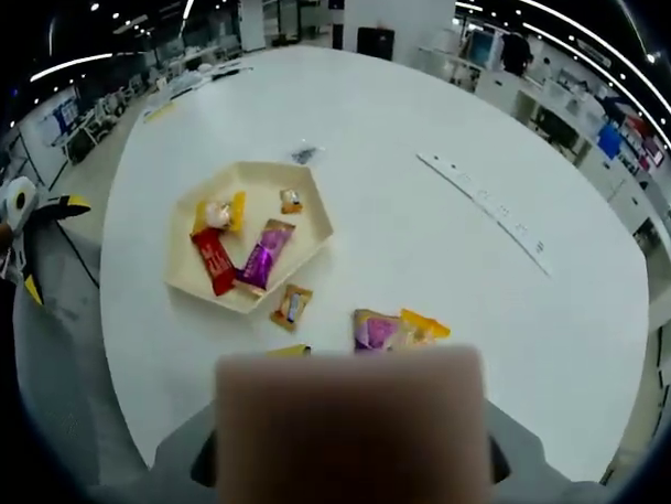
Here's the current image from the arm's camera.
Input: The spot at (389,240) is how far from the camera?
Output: The camera is 26.1 cm from the spot at (389,240).
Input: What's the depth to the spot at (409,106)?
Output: I'd say 48.4 cm.
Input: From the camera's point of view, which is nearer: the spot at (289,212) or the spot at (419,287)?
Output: Closer: the spot at (419,287)
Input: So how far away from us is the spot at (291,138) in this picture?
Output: Maybe 38.6 cm.
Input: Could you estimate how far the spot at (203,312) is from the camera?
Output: Estimated at 21.4 cm.
